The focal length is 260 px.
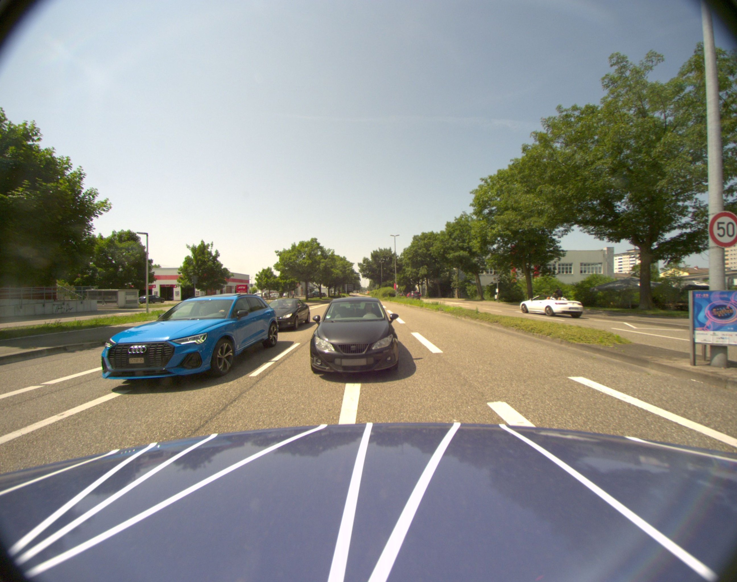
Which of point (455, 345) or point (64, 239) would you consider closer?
point (455, 345)

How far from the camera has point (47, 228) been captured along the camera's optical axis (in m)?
9.67

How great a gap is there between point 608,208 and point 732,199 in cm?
655

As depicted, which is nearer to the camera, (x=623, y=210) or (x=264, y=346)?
(x=264, y=346)

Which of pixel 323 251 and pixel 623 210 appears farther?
pixel 323 251

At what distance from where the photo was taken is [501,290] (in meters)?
41.2

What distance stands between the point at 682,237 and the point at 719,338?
8672mm

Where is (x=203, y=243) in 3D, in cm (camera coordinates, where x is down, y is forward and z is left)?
(-701, 3587, 2302)

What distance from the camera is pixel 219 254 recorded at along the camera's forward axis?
3529 centimetres

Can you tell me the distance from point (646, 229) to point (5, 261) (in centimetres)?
3404

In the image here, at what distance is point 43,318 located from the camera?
16292mm

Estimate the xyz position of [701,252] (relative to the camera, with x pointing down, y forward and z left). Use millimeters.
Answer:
(-2515, 15732, -20122)

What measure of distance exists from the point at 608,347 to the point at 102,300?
3451 cm

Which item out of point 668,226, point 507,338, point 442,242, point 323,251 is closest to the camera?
point 507,338

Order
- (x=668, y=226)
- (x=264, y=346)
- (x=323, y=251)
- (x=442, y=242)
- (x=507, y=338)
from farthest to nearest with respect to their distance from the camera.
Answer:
(x=323, y=251), (x=442, y=242), (x=668, y=226), (x=507, y=338), (x=264, y=346)

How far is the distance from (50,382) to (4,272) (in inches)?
290

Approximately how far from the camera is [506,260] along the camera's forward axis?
30.7 m

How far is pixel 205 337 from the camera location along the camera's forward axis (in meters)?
4.73

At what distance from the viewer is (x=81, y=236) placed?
1126cm

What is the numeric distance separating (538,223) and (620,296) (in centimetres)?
1256

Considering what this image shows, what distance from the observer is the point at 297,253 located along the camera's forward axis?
132 feet

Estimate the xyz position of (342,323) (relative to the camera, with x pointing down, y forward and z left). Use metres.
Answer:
(0.75, 6.62, 0.71)

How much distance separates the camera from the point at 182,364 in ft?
13.9
